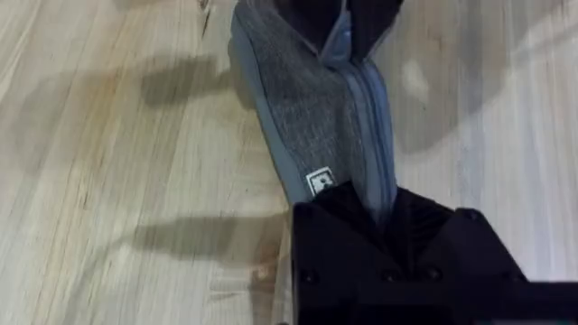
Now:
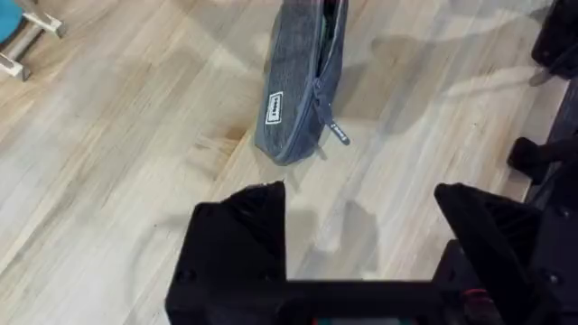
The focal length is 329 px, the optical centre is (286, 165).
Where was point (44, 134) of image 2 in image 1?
out of view
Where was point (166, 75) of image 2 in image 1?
[118, 203]
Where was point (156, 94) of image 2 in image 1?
[114, 242]
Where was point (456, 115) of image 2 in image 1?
[554, 80]
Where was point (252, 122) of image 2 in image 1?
[283, 219]
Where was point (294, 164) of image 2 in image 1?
hidden
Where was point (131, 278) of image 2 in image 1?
out of view
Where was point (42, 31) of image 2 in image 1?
out of view
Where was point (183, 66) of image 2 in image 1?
[140, 176]
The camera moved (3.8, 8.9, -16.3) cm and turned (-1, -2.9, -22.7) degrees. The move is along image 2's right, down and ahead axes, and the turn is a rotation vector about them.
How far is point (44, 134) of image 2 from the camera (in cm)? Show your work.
Match in image 1: out of view, so can't triangulate
Depth by eye ≈ 38.0 cm
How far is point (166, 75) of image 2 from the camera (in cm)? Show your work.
Match in image 1: (118, 203)
Lens distortion: small
With the camera's turn undone = (118, 203) rotated by (1, 2.9, 22.7) degrees = (138, 134)
Disparity in y = 134 - 75 = 59 px
Pixels from centre = 134 - 165 = -31 px
Depth = (focal length · move down - pixels from centre · move ahead) / disparity = (329 · 8.9 - (-31) · (-16.3)) / 59 = (2928.1 - 505.3) / 59 = 2422.8 / 59 = 41.1 cm
